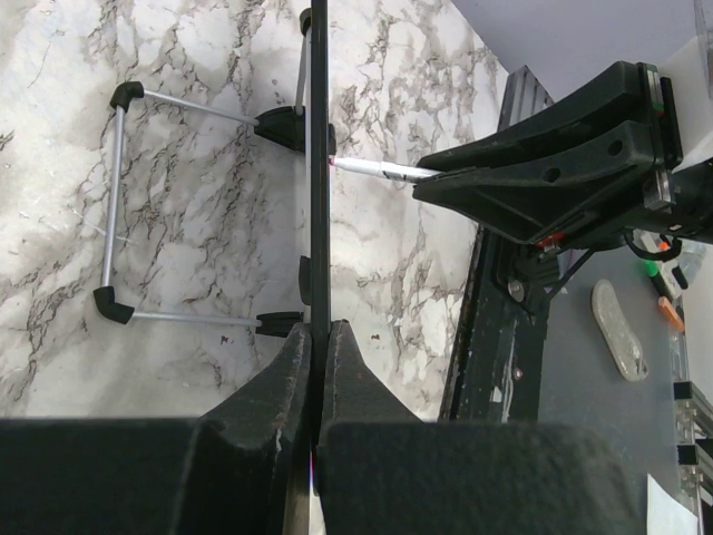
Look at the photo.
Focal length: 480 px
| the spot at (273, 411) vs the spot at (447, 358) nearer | the spot at (273, 411) |
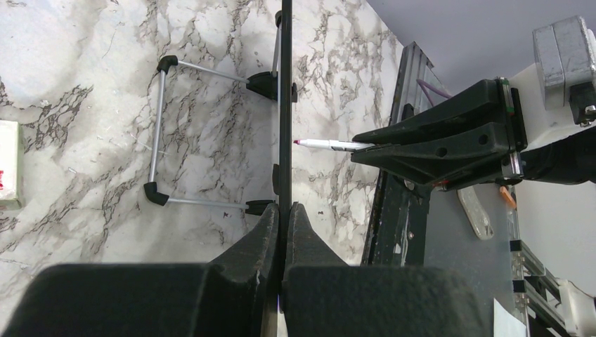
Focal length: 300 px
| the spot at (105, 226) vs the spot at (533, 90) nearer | the spot at (533, 90) |
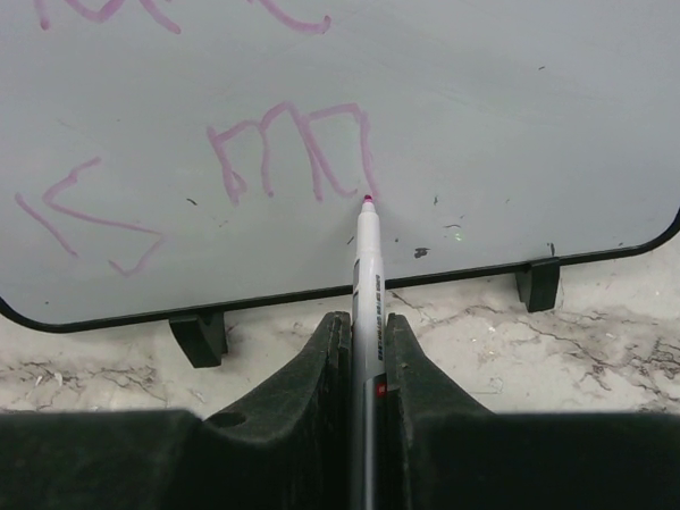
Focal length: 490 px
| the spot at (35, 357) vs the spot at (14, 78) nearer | the spot at (14, 78) |
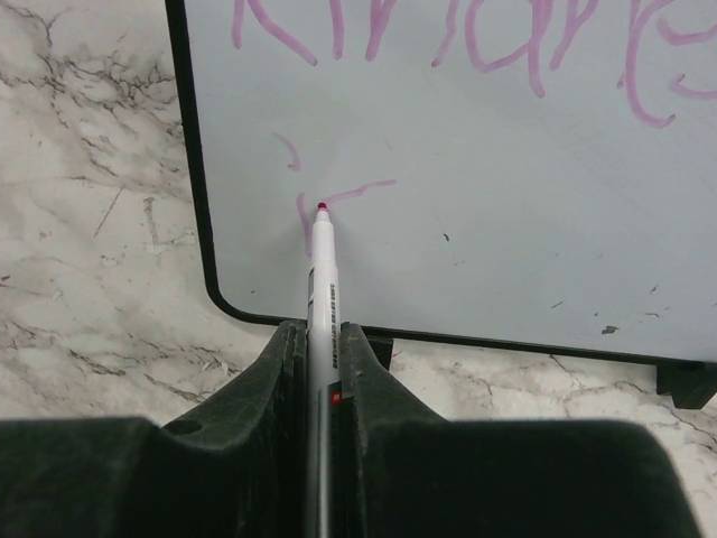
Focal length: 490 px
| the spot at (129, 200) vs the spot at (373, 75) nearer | the spot at (373, 75) |
